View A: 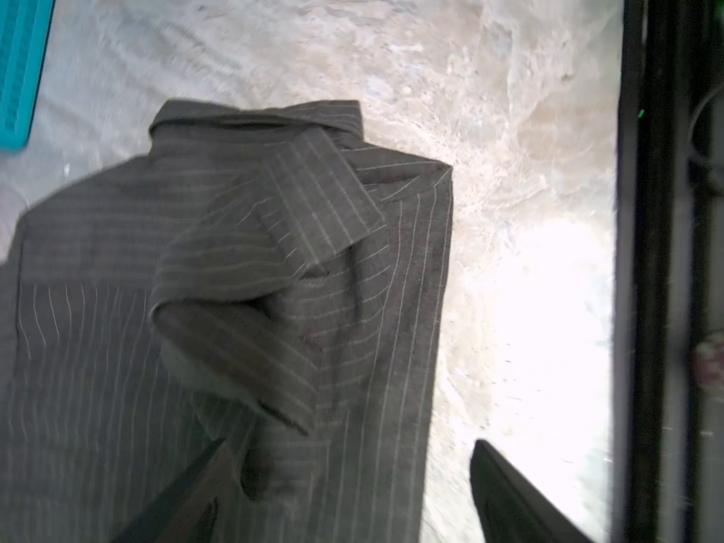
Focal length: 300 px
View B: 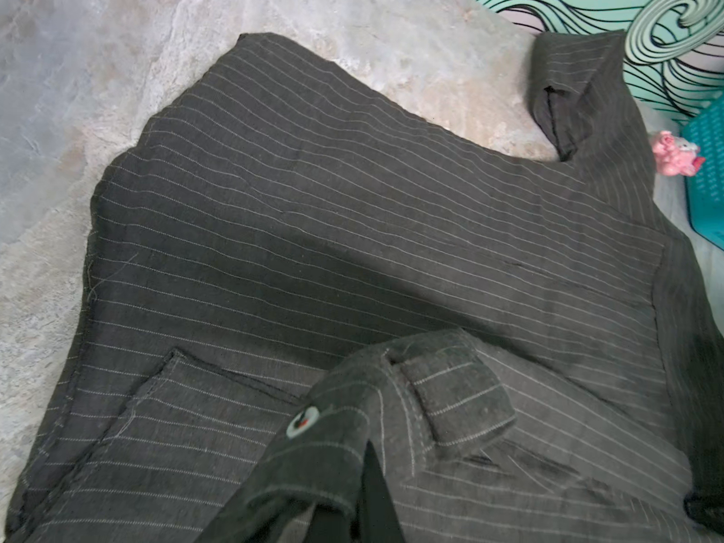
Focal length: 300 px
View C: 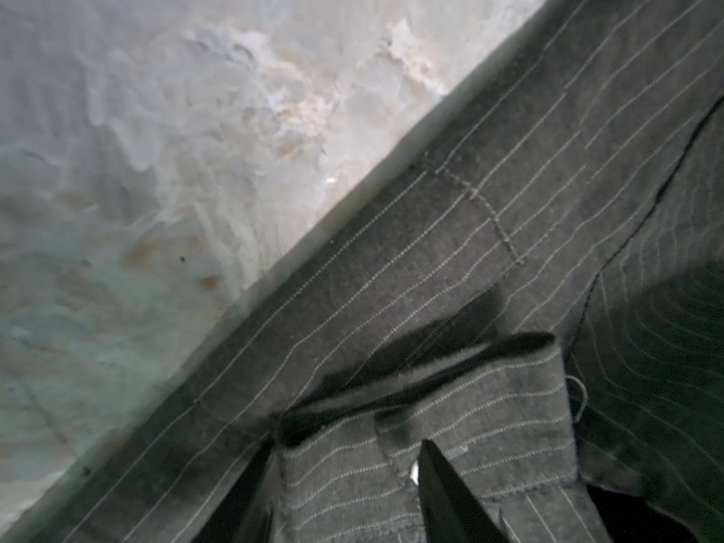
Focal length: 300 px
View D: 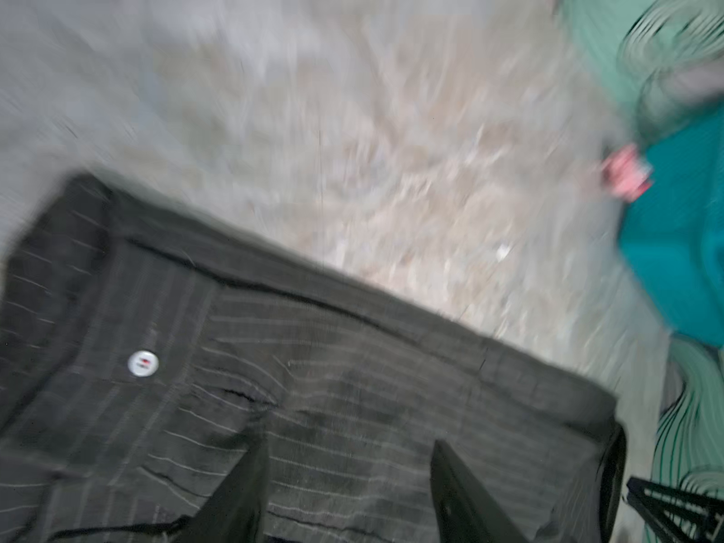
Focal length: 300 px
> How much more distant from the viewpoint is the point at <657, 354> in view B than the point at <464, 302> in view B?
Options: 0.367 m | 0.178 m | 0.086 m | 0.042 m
0.086 m
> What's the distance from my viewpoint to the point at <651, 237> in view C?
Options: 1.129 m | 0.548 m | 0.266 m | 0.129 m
0.129 m
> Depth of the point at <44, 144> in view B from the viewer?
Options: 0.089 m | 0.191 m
0.191 m
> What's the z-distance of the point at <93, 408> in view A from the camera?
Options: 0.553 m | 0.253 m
0.253 m
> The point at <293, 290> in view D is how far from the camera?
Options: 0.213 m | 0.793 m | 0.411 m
0.213 m
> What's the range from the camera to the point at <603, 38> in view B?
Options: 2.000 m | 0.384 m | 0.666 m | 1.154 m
0.384 m
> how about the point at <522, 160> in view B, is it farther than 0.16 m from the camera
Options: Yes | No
Yes
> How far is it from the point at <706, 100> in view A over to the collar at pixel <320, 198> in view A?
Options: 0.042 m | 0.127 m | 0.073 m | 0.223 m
0.223 m
